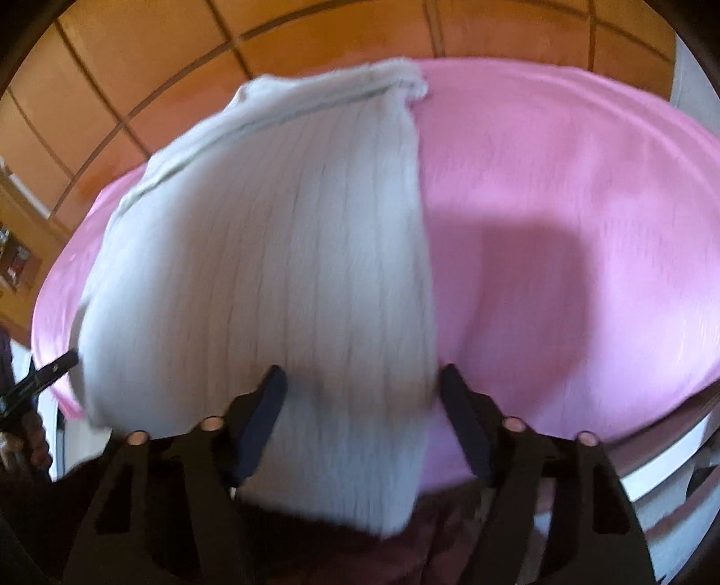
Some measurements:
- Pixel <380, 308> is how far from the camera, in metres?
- Approx. 0.133 m.
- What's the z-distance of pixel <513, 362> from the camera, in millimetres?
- Approx. 125 mm.
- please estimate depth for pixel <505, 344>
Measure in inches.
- Approx. 5.1 in.
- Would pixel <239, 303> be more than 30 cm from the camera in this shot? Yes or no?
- No.
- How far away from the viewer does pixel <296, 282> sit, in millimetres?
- Approx. 148 mm.
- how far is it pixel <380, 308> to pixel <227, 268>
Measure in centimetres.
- Approx. 10.4 cm.
